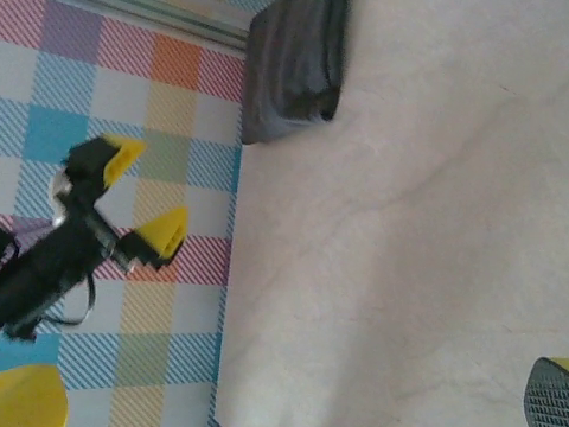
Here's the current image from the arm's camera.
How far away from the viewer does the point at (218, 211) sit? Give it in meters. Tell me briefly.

The distance from the camera to the point at (218, 211) is 0.864 m.

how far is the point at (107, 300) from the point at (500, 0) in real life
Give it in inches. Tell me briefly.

Measured point to point, the point at (500, 0) and the point at (107, 300) are 26.8 in apart.

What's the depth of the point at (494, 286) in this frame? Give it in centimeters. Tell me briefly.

Measured from the camera, the point at (494, 286) is 36.1 cm away.

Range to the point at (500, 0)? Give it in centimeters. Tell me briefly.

The point at (500, 0) has a depth from the camera of 38.7 cm.

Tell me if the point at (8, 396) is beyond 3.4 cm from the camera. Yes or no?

Yes.

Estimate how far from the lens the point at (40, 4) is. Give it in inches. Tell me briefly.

From the lens, the point at (40, 4) is about 28.8 in away.

